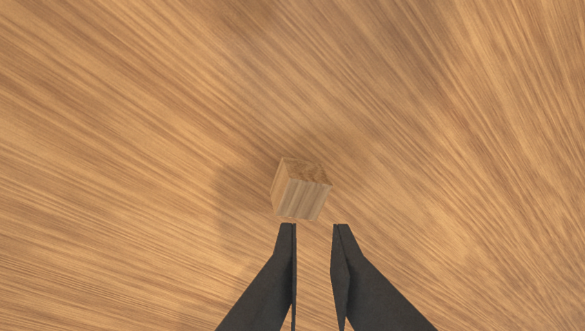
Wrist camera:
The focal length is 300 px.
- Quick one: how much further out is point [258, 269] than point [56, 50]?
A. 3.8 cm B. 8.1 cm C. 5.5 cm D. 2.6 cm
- B
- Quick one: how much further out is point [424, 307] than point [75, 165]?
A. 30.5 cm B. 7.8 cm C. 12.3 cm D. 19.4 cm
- C
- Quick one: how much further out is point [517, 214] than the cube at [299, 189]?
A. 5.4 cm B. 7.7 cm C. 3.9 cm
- B
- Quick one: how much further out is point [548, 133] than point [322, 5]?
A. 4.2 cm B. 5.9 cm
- B
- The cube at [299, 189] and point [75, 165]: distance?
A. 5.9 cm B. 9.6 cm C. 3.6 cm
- B
